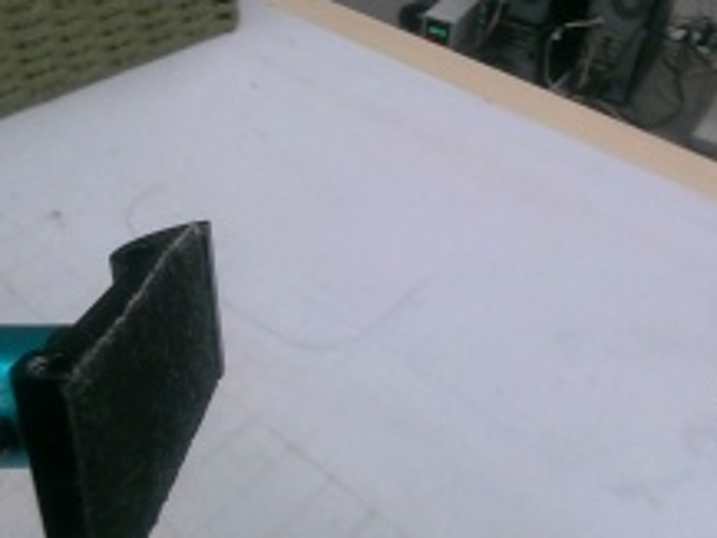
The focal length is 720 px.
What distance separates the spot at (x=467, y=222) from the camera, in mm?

Roughly 362 millimeters from the viewpoint.

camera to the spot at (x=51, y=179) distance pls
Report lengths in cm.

The depth is 37.5 centimeters.

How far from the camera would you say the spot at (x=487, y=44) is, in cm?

Roughly 170.4 centimeters.

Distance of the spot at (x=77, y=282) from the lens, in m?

About 0.323 meters from the camera.

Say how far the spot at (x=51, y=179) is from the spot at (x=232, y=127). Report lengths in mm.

Around 102 millimeters.

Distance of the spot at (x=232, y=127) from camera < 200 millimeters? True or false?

False.

